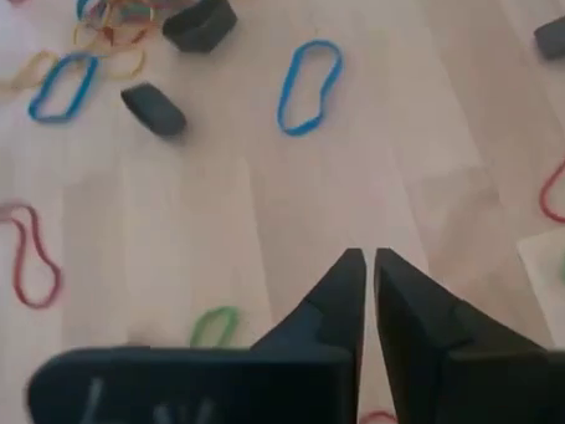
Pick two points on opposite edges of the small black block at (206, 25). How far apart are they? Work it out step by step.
True size ≈ 5.0 cm
Opposite edges: (173, 43), (233, 11)
Size in the image = √((233 − 173)² + (43 − 11)²) = 68 px
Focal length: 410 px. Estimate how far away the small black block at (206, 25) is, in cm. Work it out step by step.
Depth = focal length × true size / size in the image = 410 × 5.0 / 68 = 30.1 cm
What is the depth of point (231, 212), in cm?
25.7
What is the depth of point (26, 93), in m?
0.331
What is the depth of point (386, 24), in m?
0.278
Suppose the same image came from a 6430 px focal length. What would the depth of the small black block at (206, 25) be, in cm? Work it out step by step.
Depth = focal length × true size / size in the image = 6430 × 5.0 / 68 = 472.8 cm
